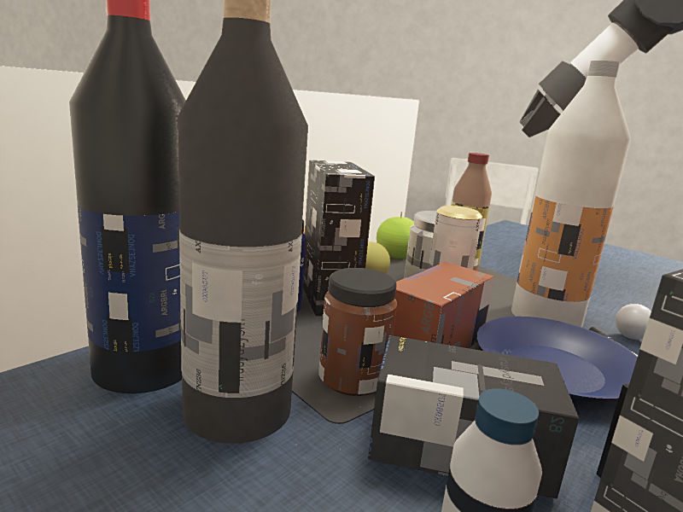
- closer to viewer the point at (70, 331) vs the jar seen at (356, 329): The jar seen at (356, 329)
- estimated 3D distance, the jar seen at (356, 329) to the box seen at (335, 224): 175 millimeters
- farther from viewpoint the bottle seen at (496, 457) vs the box seen at (335, 224): The box
- point-to-point distance the bottle seen at (496, 457)–the point at (225, 107): 249 millimeters
- the point at (556, 309) camera distance: 607 millimeters
